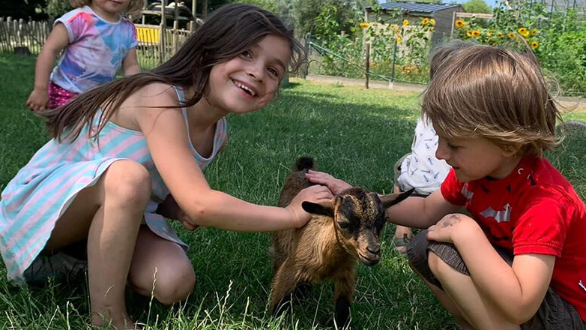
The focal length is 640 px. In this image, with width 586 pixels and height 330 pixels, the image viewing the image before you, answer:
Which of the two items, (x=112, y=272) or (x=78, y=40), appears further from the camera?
(x=78, y=40)

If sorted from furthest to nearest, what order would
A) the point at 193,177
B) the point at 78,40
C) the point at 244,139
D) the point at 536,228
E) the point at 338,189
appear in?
the point at 244,139 → the point at 78,40 → the point at 338,189 → the point at 193,177 → the point at 536,228

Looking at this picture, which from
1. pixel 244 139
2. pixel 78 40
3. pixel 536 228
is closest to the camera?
pixel 536 228

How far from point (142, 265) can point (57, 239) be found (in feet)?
1.21

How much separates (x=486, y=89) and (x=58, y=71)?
3593mm

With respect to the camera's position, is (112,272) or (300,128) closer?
(112,272)

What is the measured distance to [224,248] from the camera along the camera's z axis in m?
3.63

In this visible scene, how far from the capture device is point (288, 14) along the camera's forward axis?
3757mm

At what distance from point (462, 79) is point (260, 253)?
1.82 m

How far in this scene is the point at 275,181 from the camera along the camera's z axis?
500cm

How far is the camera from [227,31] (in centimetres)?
268

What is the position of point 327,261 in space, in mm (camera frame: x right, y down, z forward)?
(158, 430, 2878)

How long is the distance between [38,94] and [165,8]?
19.6m

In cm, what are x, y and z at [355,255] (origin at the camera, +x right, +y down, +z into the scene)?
(27, 39, 280)

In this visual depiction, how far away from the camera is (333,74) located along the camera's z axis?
70.4ft

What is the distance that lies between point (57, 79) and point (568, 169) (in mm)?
4367

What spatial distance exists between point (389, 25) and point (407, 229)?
17763 millimetres

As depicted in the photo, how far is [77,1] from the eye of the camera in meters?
5.03

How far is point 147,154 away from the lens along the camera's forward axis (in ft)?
8.93

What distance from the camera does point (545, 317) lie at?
2.37 meters

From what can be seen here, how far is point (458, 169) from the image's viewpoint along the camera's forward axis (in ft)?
7.67

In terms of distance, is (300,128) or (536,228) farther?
(300,128)

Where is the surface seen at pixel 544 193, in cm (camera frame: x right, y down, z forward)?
(90, 10, 222)
